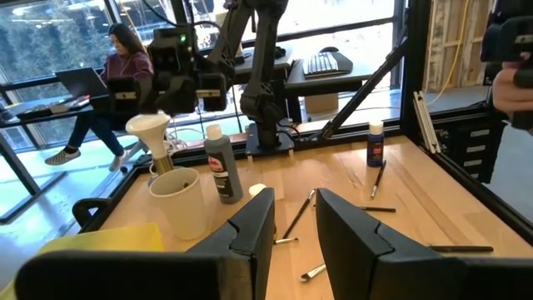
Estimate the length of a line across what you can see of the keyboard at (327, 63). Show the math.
Actual size ≈ 20.7 cm
Endpoints: (303, 66), (350, 61)
Size in pixels = √((350 - 303)² + (66 - 61)²) = 47 px
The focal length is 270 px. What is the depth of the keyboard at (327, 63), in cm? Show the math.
Distance = focal length · actual size / size in pixels = 270 · 20.7 / 47 = 118.9 cm
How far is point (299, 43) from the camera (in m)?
3.31
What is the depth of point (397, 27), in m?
3.23
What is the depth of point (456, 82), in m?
3.15
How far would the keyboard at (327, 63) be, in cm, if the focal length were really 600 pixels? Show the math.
Distance = focal length · actual size / size in pixels = 600 · 20.7 / 47 = 264.3 cm
